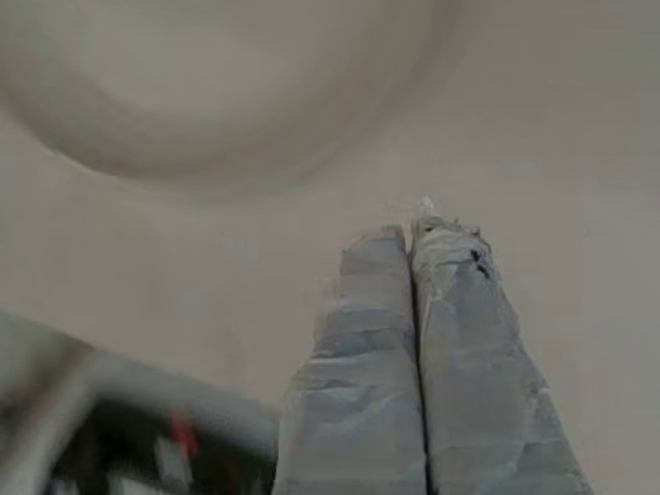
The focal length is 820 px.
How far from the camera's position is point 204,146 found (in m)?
0.335

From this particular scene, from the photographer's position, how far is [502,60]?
0.317m

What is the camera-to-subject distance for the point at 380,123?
32.4cm

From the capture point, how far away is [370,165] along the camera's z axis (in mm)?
325

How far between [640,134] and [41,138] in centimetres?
24.3

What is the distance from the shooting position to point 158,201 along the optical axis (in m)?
0.337

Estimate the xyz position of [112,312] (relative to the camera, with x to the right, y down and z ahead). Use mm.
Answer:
(-91, 27, 341)

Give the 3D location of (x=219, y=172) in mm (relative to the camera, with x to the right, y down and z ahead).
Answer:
(-44, -30, 334)

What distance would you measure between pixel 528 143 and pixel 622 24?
0.057 metres

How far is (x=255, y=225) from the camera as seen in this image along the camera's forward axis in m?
0.331

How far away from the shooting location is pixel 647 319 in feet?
1.009

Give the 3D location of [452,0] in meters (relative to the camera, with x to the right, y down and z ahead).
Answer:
(0.049, -0.096, 0.321)

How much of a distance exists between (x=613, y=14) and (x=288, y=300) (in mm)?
168

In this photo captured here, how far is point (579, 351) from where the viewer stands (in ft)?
1.020

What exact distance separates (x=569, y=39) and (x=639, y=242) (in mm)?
82

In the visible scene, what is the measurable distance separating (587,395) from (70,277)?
217 mm

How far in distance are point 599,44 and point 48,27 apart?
0.224 m

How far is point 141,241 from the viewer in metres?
0.339
